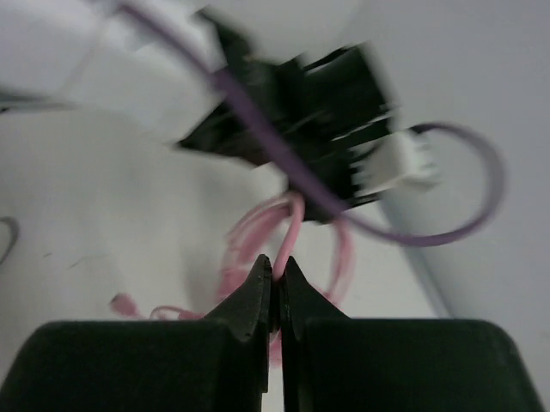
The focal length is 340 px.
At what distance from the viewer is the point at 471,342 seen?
32 mm

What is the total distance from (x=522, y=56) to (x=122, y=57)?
637 mm

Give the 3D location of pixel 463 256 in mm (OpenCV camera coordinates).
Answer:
(382, 99, 695)

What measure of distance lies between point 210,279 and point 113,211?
0.18 m

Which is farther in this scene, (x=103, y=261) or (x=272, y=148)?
(x=103, y=261)

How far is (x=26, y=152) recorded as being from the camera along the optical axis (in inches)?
19.03

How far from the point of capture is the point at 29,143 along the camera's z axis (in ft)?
1.61

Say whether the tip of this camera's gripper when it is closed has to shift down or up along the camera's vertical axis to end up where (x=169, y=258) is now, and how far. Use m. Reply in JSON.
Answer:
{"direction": "down", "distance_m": 0.053}

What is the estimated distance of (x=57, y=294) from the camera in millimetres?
433

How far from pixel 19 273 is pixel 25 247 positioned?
0.03 metres

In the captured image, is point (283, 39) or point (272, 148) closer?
point (272, 148)

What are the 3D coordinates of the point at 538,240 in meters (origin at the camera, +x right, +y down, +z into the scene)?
(0.446, 0.056, 0.575)

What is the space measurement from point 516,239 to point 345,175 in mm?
461

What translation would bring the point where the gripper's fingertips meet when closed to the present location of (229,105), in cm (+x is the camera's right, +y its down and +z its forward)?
(-2.5, -8.0, 3.6)

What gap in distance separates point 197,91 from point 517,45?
1.984 ft

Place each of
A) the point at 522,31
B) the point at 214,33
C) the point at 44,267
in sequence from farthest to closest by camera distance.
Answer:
the point at 522,31 > the point at 44,267 > the point at 214,33

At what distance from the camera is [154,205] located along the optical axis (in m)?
0.53

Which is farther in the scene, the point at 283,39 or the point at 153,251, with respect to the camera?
the point at 283,39

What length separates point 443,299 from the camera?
722 millimetres

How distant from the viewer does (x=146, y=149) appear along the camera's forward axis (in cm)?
56.0

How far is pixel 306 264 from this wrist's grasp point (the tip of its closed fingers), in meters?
0.46

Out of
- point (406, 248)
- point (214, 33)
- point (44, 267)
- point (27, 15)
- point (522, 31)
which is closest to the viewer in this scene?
point (27, 15)

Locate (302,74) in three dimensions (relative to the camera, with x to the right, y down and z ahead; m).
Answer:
(0.017, -0.100, 0.252)

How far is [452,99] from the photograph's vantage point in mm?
649

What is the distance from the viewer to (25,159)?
1.572 feet

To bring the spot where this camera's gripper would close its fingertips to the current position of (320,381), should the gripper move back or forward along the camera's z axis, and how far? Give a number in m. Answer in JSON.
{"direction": "back", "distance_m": 0.117}

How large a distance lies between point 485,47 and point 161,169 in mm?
596
